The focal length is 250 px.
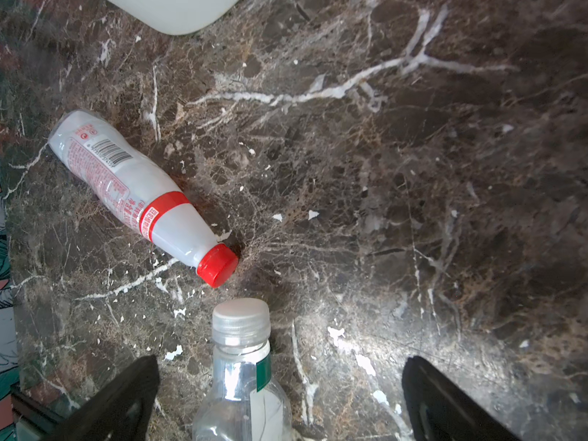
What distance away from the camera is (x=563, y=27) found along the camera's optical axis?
0.124 meters

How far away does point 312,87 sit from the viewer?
0.575 ft

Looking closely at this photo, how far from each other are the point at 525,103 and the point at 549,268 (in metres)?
0.076

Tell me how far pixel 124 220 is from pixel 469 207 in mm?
241

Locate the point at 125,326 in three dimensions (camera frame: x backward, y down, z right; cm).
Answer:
(-28.1, 11.9, -20.2)

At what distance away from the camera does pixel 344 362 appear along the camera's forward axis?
6.71 inches

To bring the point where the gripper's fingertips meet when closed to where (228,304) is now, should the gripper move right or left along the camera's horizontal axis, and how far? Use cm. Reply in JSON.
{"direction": "left", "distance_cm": 4.1}

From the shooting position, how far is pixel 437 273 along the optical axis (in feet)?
0.483

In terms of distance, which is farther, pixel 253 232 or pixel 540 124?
pixel 253 232

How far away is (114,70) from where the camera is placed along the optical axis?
0.897ft

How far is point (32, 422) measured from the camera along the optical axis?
41.1 centimetres

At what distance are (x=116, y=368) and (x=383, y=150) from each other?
0.376 meters

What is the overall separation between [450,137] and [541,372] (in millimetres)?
120

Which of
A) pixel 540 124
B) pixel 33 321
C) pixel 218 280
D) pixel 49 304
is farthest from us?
pixel 33 321

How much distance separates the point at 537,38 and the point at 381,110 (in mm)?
71

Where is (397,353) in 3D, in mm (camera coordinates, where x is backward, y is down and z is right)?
(-157, 78, 64)

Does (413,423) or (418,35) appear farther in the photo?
(418,35)

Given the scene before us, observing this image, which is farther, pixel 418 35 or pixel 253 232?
pixel 253 232

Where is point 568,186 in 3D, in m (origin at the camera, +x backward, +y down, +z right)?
(-0.124, -0.015, 0.128)

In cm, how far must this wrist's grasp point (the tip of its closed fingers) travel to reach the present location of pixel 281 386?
12.0

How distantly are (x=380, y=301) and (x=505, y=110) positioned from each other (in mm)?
116

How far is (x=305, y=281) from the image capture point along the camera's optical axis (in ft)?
0.595

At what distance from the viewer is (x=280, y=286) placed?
190 mm

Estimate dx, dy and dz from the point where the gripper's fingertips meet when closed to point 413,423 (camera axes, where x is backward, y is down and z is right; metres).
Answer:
(0.005, 0.014, 0.047)

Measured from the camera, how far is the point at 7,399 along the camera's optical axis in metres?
0.450

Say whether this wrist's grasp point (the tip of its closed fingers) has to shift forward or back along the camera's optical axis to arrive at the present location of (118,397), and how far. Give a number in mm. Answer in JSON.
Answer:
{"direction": "back", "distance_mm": 26}

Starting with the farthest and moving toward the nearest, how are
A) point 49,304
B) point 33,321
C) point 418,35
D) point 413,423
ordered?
point 33,321 → point 49,304 → point 418,35 → point 413,423
